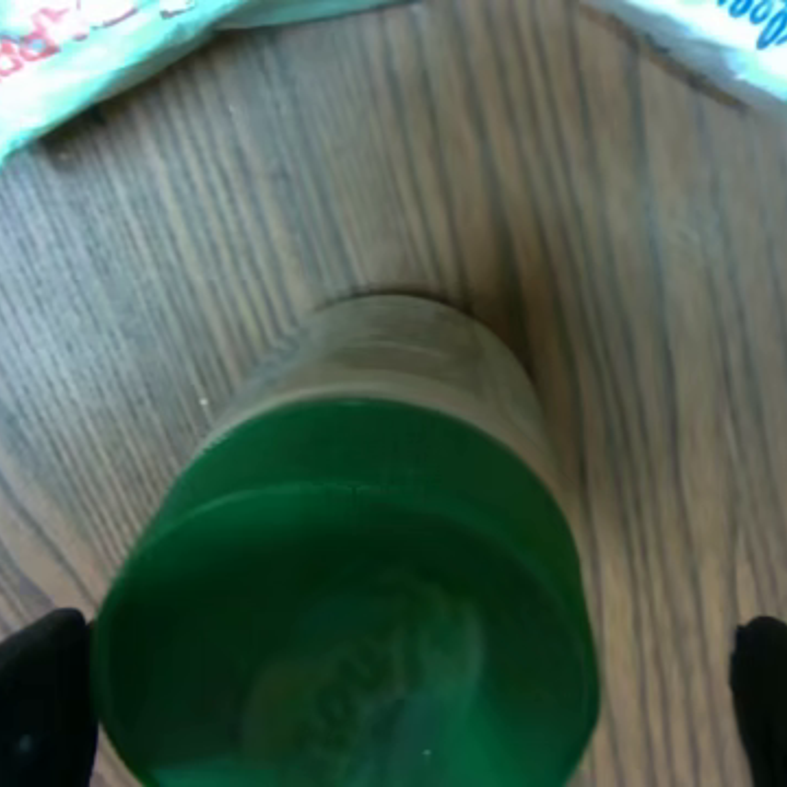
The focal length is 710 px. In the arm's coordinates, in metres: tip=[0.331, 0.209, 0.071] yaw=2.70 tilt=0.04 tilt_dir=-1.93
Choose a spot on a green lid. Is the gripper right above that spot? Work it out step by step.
Green lid: at (344, 645)
Where the gripper would land: (431, 650)
Error right in the picture ≈ -0.010 m
Error up in the picture ≈ 0.009 m
Picture right, in the arm's axes = (cos(yaw), sin(yaw)) = (cos(2.70), sin(2.70)) = (-0.904, 0.427)
Picture up, in the arm's axes = (-sin(yaw), cos(yaw)) = (-0.427, -0.904)
Move = error right × picture right + error up × picture up = -0.010 × (-0.904, 0.427) + 0.009 × (-0.427, -0.904) = (0.005, -0.012) m
Target = tip + move = (0.331, 0.209) + (0.005, -0.012) = (0.336, 0.197) m
Distance to move = √(0.005² + (-0.012)²) = 0.013 m
Lined up (within 0.02 m)? 0.013 < 0.02, so yes
